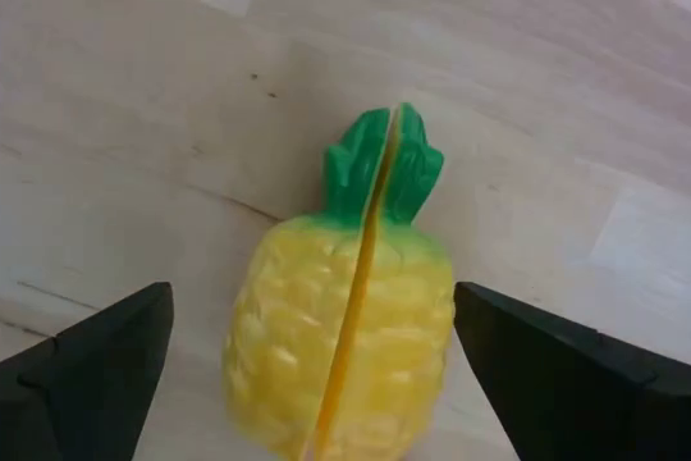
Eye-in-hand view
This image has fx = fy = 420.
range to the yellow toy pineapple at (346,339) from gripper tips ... 1.3 inches
